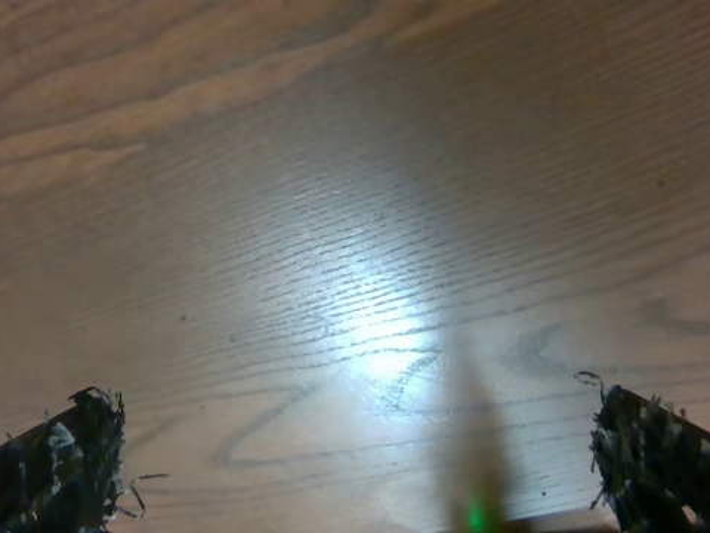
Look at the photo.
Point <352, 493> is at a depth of 364 millimeters.
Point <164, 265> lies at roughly 291 millimeters from the camera.
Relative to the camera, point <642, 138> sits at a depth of 241 millimeters.
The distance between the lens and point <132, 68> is 243 millimeters.
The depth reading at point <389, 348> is 305 millimeters.
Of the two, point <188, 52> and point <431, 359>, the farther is point <431, 359>.
